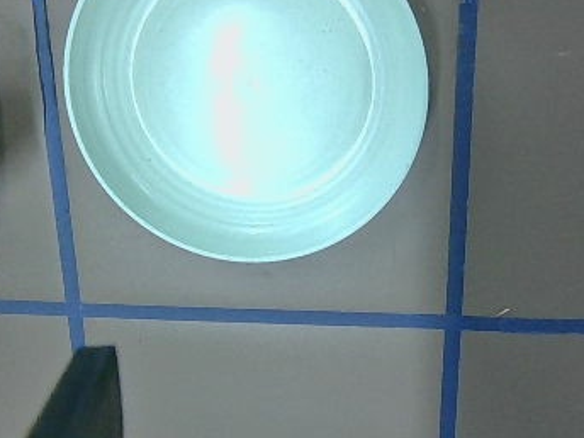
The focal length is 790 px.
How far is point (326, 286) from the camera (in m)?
0.482
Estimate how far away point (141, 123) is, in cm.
45.5
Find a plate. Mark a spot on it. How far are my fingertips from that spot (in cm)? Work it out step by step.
Where the fingertips would meet: pixel (357, 358), depth ≈ 15.9 cm
Plate: pixel (247, 61), depth ≈ 43.9 cm
Ahead = object depth − fingertip depth = 43.9 − 15.9 = 28.0 cm
Right of the fingertips ≈ -4.1 cm
Down from the fingertips ≈ -9.6 cm
Distance = √(ahead² + right² + down²) = √(28.0² + (-4.1)² + (-9.6)²) = 29.9 cm
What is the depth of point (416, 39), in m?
0.415
